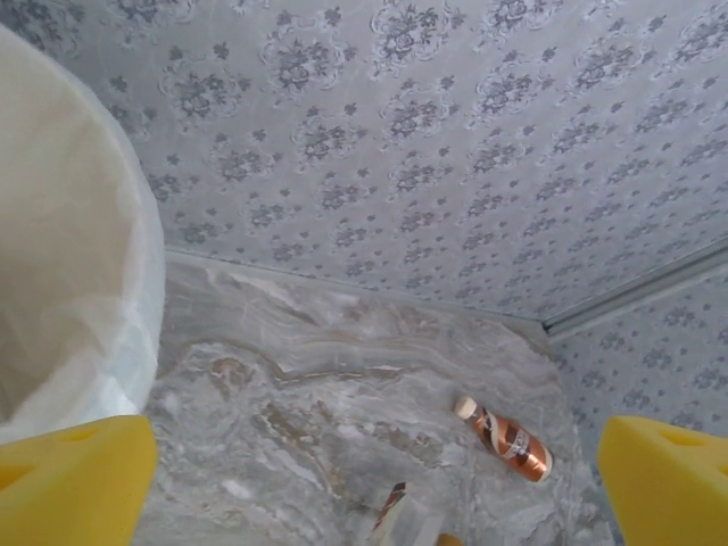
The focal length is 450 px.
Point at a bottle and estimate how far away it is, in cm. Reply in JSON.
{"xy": [504, 437], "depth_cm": 65.6}
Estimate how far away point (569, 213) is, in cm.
60.3
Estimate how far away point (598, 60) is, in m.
0.386
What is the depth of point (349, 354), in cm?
61.9
